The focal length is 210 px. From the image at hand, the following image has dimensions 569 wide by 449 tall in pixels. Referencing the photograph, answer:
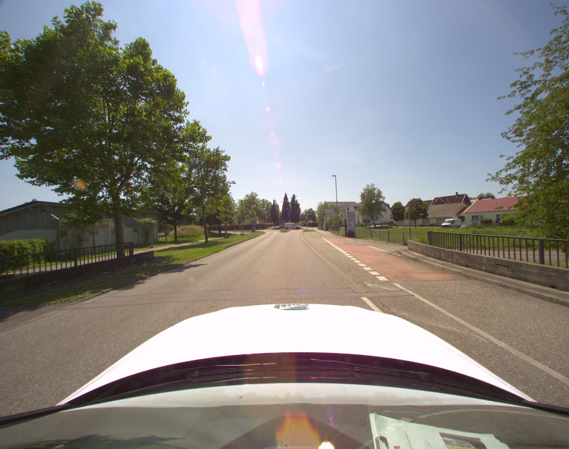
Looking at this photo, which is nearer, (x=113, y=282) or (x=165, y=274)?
(x=113, y=282)

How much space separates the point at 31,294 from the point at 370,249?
13.3 m

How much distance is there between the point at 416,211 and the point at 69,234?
6480 cm

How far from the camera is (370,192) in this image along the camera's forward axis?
2632 inches

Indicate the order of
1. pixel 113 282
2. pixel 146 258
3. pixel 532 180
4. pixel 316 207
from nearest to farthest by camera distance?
pixel 113 282 < pixel 532 180 < pixel 146 258 < pixel 316 207

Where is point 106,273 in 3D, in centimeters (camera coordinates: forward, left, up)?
(751, 643, -176)

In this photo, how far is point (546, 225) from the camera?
7.06 metres

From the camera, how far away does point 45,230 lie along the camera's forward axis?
15.9 metres

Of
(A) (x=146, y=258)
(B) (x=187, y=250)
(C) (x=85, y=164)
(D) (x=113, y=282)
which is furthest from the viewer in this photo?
(B) (x=187, y=250)

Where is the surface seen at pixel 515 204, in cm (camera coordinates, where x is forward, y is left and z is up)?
(700, -746, 62)

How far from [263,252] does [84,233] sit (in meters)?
16.3

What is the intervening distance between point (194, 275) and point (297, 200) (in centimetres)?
6812

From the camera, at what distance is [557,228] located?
6.84m

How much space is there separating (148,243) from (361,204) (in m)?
59.6

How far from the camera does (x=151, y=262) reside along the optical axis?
31.9 feet

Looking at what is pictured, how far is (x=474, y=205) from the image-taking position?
187ft

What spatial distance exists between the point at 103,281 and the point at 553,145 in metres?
15.3

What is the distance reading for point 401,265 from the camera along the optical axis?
297 inches

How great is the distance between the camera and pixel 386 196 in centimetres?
6843

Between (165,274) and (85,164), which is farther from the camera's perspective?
(85,164)

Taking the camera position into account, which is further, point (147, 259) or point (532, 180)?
point (147, 259)

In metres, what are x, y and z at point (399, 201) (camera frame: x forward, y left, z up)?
(65.19, -34.09, 6.69)

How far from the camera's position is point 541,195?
6.44 meters
